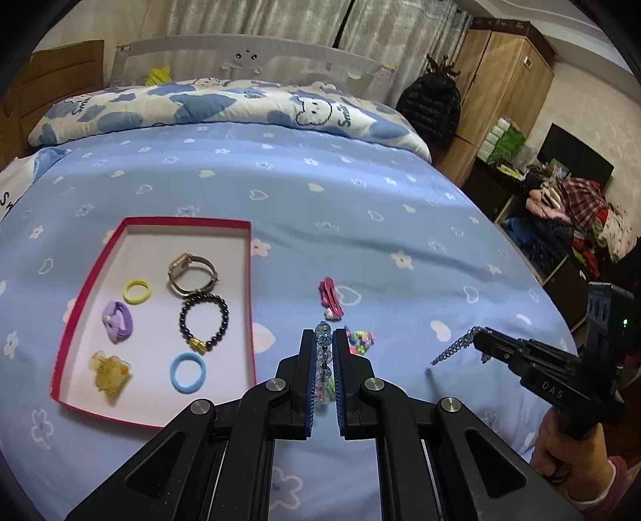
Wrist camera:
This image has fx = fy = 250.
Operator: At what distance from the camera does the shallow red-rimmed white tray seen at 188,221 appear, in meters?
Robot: 0.327 m
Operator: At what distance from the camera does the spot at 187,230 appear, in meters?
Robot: 0.335 m
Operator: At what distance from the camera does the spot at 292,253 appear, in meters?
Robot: 0.365 m
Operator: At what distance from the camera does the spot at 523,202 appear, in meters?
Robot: 1.286 m
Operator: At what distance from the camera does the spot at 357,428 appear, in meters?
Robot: 0.065 m
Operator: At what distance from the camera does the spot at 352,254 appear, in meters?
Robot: 0.398 m
